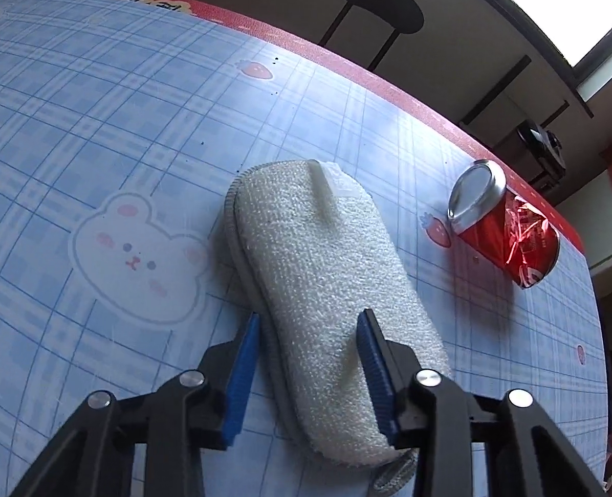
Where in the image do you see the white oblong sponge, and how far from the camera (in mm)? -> column 319, row 273, 127 mm
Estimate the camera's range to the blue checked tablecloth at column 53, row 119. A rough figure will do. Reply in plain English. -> I'd say 127 mm.
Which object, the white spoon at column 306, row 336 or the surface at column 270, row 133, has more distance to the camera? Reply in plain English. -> This photo doesn't show any white spoon.
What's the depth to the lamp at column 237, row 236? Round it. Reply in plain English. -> This image doesn't seem to have a lamp in it.
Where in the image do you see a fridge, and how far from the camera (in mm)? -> I can't see the fridge here.
